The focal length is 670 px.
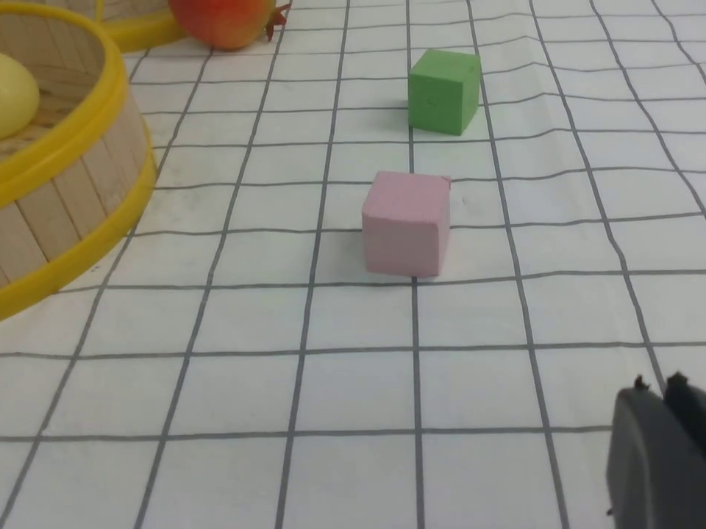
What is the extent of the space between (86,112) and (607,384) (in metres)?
0.255

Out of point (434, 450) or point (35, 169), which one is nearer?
point (434, 450)

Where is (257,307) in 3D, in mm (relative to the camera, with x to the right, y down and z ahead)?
(-43, 19, 303)

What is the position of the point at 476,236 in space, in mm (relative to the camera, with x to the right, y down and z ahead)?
(61, -14, 325)

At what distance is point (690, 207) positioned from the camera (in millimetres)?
324

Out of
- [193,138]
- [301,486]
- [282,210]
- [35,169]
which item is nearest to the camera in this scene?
[301,486]

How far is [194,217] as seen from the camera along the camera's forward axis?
1.171 feet

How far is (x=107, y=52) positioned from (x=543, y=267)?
0.246 metres

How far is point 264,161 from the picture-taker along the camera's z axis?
38.9cm

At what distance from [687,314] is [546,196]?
0.319ft

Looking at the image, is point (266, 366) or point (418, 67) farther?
point (418, 67)

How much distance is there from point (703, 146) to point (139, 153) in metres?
0.306

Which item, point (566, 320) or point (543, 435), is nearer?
point (543, 435)

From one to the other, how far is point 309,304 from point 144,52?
30.2cm

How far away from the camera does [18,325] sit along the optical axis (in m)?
0.309

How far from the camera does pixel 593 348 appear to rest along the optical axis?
267 mm

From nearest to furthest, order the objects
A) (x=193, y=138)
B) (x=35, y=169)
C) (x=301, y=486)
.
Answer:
1. (x=301, y=486)
2. (x=35, y=169)
3. (x=193, y=138)

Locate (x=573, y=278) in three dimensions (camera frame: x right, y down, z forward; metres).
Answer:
(0.100, 0.006, 0.297)

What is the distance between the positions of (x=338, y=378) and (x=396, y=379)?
2.4cm

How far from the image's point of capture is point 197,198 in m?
0.369

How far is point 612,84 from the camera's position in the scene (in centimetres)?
41.9

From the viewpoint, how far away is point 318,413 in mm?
257

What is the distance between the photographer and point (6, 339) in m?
0.303
